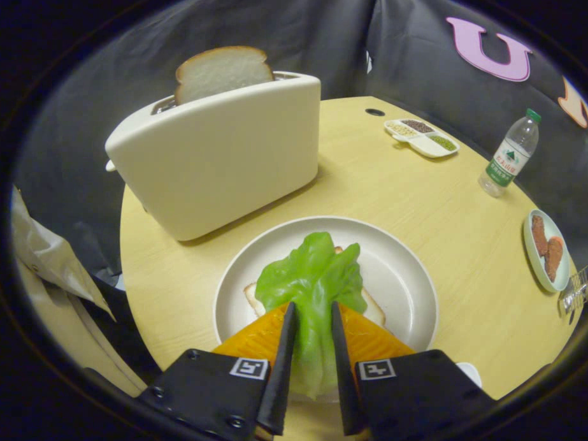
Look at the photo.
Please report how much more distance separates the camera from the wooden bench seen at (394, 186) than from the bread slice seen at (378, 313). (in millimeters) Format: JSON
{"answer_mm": 130}
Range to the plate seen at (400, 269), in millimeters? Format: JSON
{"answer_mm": 186}
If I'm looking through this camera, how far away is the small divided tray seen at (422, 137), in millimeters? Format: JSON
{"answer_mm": 347}
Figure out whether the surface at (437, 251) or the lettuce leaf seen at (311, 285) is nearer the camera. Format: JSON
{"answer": "lettuce leaf seen at (311, 285)"}
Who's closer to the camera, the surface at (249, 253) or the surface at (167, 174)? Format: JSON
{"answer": "surface at (167, 174)"}
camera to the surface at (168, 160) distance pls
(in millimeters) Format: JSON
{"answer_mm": 145}
